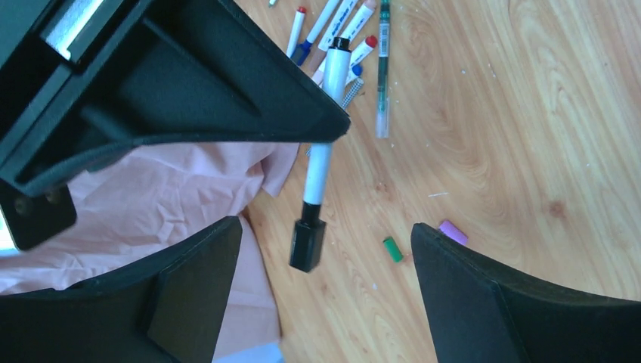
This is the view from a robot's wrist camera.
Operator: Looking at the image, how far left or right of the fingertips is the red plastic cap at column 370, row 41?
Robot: 4.0 cm right
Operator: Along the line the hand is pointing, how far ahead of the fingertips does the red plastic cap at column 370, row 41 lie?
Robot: 23.6 cm
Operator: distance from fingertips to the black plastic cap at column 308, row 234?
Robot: 0.9 cm
